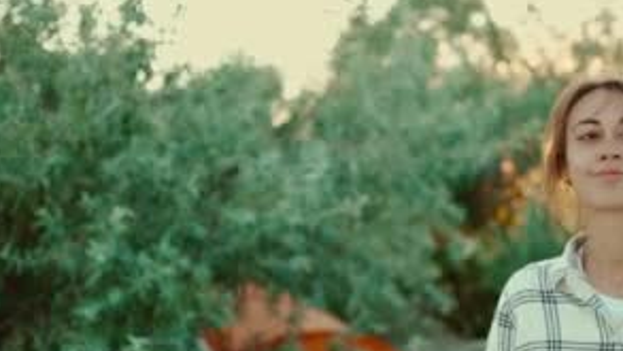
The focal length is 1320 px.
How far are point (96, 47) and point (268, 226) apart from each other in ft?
2.83

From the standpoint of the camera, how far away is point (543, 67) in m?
20.7

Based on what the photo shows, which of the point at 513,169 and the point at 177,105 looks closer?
the point at 177,105

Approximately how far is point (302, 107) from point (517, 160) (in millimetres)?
10636

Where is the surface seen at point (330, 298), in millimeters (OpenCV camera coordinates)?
(83, 538, 5742)

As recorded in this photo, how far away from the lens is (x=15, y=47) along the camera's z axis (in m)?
4.60

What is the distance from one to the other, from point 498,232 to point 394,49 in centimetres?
877

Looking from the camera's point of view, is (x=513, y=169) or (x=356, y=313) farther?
(x=513, y=169)

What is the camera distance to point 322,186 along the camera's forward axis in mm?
5686

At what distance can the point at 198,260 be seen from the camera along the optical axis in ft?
15.6

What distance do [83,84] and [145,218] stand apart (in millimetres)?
495

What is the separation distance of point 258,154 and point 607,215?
3.13m

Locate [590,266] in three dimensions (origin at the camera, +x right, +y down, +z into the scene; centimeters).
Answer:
(48, 16, 226)

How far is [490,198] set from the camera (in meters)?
17.0

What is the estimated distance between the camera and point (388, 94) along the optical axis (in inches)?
268

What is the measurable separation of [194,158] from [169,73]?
33cm

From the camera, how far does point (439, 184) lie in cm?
799

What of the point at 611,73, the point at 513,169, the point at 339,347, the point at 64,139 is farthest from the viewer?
the point at 513,169

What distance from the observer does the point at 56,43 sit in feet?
15.4

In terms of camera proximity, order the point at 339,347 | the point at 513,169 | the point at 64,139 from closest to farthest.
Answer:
the point at 64,139 → the point at 339,347 → the point at 513,169

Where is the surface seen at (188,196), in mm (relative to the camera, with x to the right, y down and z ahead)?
(-424, 74, 4584)

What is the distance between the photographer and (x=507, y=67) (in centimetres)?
2040

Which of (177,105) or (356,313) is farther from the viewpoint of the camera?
(356,313)
